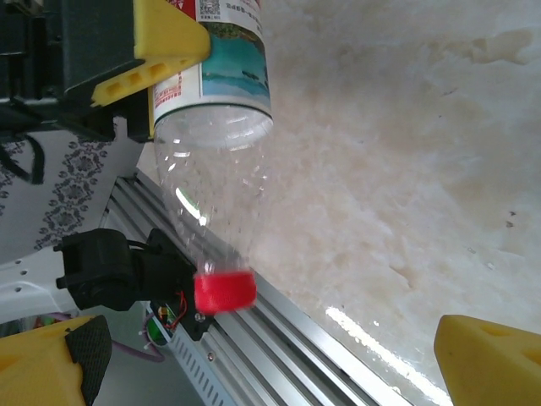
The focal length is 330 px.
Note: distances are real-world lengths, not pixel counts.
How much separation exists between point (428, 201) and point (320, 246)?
109mm

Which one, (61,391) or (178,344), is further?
(178,344)

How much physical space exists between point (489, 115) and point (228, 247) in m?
0.225

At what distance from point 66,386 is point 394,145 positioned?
0.950 feet

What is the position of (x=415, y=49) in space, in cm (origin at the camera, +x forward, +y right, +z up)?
(30.1, 13.2, 14.4)

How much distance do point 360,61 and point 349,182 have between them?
0.127 metres

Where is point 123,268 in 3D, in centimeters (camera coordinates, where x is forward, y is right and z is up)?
(37.7, -16.7, -7.0)

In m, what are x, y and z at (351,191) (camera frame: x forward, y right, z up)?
(0.319, 0.077, 0.014)

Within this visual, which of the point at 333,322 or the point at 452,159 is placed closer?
the point at 452,159

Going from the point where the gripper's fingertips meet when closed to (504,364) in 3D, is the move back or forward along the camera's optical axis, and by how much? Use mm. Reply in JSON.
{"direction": "back", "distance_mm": 25}

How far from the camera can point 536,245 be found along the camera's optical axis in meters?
0.219

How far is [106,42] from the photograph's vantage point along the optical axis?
144mm

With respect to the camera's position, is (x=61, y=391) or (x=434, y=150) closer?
(x=61, y=391)

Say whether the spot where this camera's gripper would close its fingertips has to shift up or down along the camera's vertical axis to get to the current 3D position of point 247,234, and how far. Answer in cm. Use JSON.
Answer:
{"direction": "up", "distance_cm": 2.1}

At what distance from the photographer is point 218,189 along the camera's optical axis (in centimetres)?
17.1

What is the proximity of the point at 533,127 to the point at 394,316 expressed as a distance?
0.568 feet

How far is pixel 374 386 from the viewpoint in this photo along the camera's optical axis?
274 mm

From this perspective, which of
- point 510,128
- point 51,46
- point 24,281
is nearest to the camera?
point 51,46

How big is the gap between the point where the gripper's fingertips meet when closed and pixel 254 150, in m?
0.110

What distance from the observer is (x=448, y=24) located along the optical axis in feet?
0.935

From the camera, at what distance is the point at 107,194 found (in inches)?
27.03

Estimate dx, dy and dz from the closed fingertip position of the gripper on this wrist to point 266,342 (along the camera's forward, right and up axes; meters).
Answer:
(0.262, -0.005, -0.110)

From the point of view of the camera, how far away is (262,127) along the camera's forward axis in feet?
0.599

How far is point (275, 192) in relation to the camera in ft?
1.261

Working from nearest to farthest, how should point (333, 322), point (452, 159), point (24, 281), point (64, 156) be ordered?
point (452, 159)
point (333, 322)
point (24, 281)
point (64, 156)

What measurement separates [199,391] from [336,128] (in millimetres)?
353

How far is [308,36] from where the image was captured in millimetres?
394
